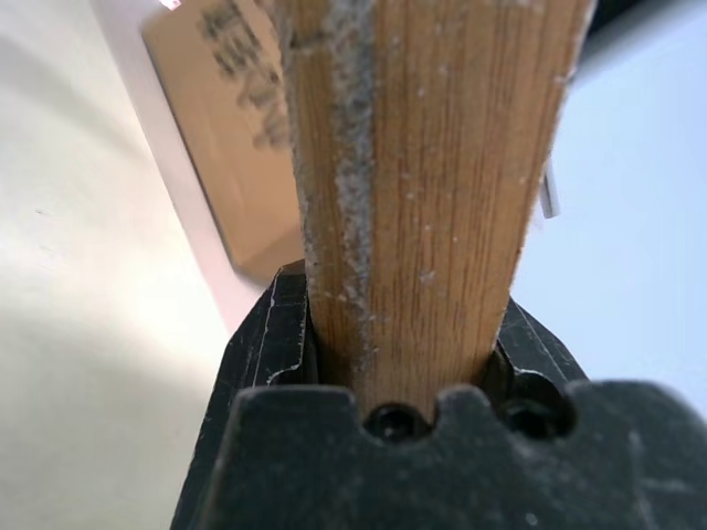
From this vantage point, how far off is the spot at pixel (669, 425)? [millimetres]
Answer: 55 millimetres
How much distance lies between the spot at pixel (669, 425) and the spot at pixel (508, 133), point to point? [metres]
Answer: 0.044 metres
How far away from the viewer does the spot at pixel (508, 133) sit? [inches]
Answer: 2.4 inches
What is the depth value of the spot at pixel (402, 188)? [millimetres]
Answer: 63 millimetres
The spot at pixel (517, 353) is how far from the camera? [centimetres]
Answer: 6.4 centimetres
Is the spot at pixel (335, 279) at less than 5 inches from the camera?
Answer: Yes
